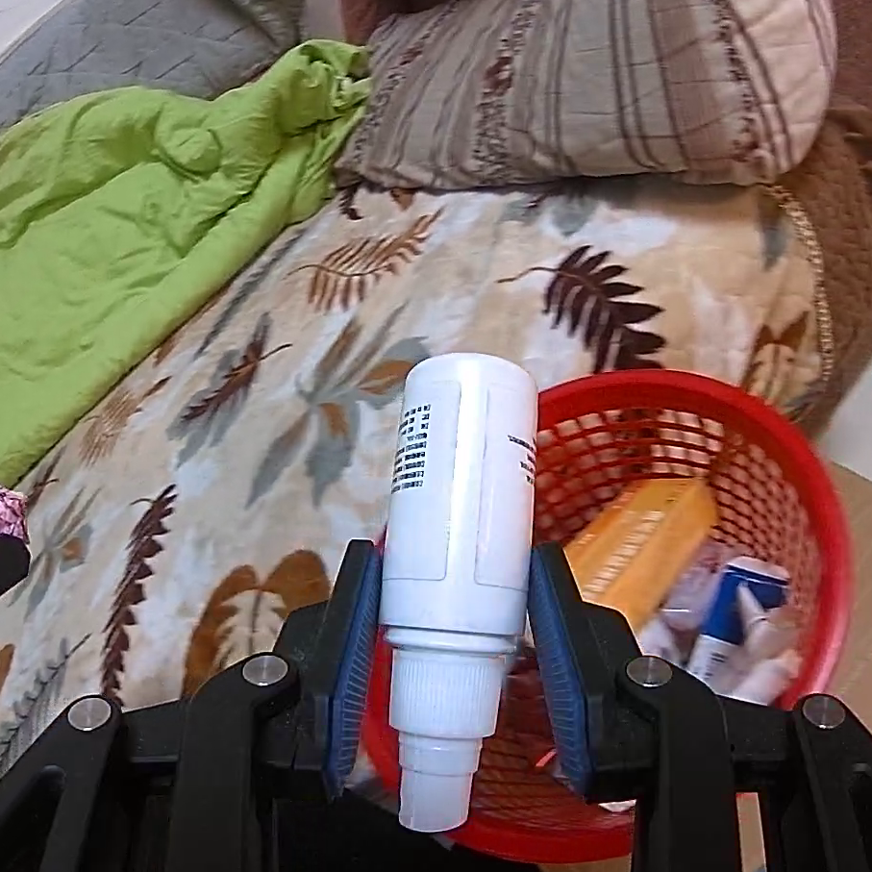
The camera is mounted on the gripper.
Q1. In the wrist camera image, does the red basket located at <807, 472> need to be moved right or left to be at the white plastic bottle located at <460, 501>? Answer in JSON.
A1. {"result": "left"}

Q2. is the white plastic bottle located at <460, 501> farther from the camera than the red basket located at <807, 472> or closer? one word please
Answer in JSON.
A2. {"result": "closer"}

Q3. width of the white plastic bottle located at <460, 501> less than 5 cm? Answer in JSON.
A3. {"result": true}

